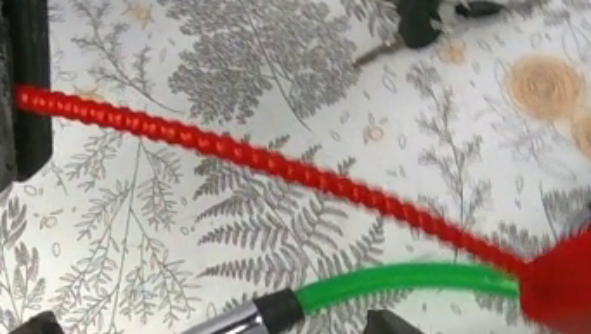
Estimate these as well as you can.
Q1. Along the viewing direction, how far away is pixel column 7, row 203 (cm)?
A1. 39.3cm

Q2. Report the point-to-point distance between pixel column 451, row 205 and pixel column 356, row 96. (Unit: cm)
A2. 8.0cm

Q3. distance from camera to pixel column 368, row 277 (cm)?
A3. 35.7cm

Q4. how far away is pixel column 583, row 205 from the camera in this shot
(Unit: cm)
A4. 38.6cm

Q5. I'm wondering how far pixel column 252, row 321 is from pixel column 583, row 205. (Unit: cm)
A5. 17.5cm

